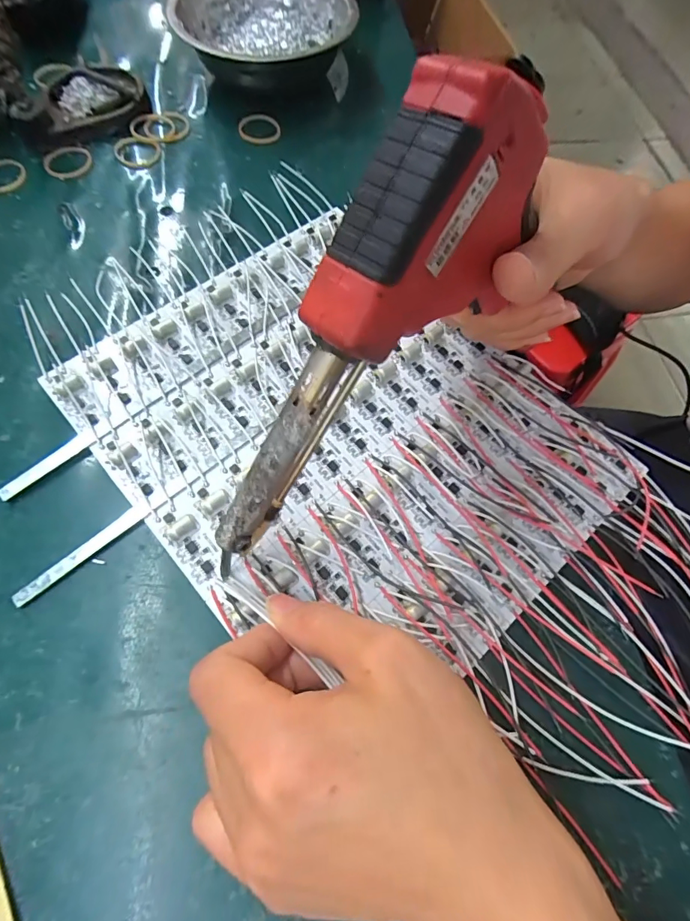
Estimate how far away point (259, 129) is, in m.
0.314
